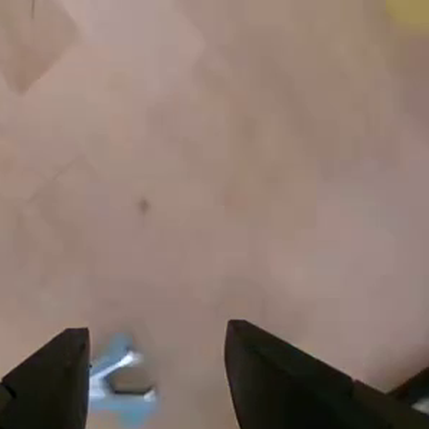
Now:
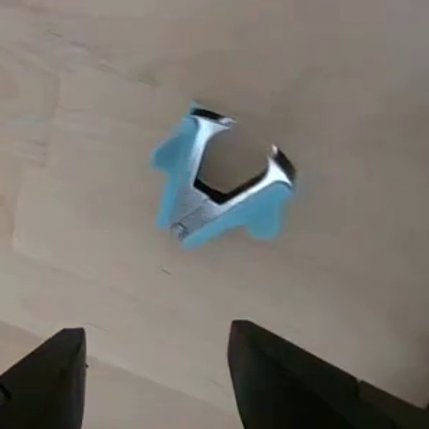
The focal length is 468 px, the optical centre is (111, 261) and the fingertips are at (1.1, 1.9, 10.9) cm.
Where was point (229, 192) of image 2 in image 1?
[122, 391]
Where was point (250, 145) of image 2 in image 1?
[141, 373]
